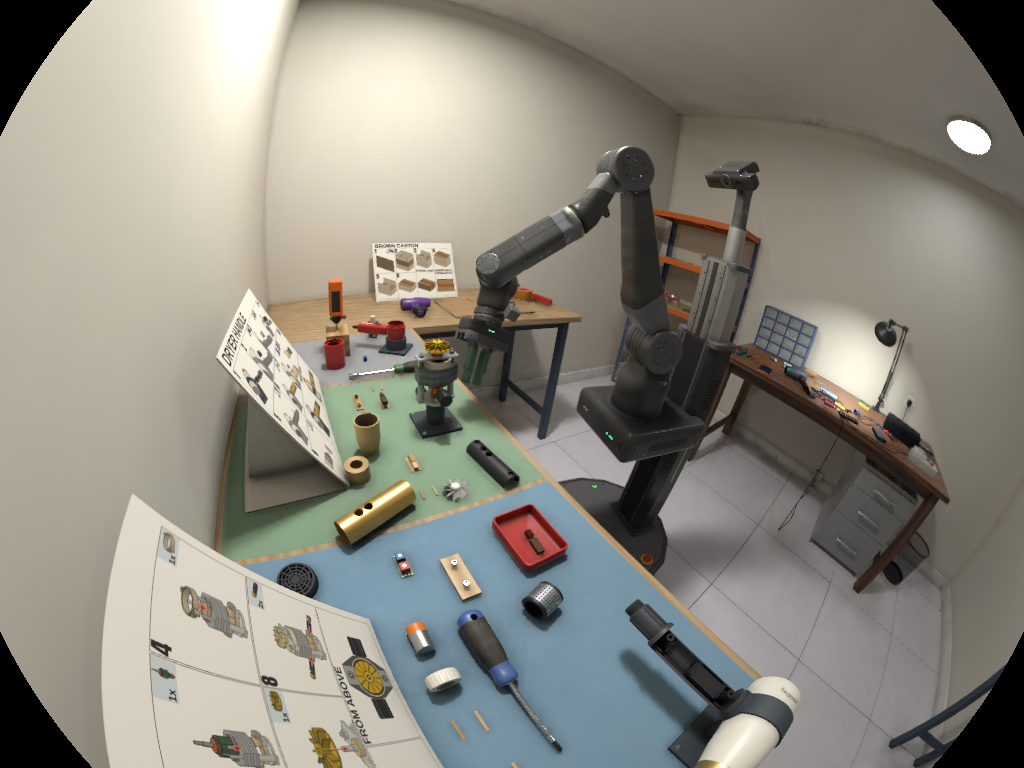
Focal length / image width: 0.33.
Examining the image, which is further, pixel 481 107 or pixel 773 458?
pixel 773 458

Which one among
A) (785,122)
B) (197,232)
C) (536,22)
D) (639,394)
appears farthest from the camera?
(785,122)

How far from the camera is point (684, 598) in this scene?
1.107 meters

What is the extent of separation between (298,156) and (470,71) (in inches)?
38.81

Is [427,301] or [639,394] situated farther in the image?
[427,301]

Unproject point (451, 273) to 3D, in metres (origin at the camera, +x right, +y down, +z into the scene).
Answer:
(-0.311, -0.568, 1.683)

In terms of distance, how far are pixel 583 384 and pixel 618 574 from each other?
2.410 metres

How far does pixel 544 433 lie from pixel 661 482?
1.037 m

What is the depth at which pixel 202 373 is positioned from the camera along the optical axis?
449mm

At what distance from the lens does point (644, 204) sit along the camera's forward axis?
2.000ft

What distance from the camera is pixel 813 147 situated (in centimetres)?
129.4

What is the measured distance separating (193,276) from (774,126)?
3.214 m

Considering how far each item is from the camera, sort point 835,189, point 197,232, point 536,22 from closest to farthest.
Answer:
1. point 197,232
2. point 536,22
3. point 835,189

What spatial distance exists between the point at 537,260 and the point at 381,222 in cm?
121.1

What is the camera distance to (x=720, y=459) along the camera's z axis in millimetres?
2024

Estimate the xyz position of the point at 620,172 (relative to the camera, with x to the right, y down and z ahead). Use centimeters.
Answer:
(21.4, -41.7, 56.4)

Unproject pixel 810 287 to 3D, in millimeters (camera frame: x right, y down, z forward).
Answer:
(2044, -661, 1653)

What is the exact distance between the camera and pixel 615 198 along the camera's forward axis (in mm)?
2167

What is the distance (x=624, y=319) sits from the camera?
111.00 inches

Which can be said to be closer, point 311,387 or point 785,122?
point 311,387

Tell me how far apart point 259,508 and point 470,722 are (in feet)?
1.434

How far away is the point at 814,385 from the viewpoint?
145.7cm

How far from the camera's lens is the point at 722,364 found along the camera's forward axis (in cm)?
83.7
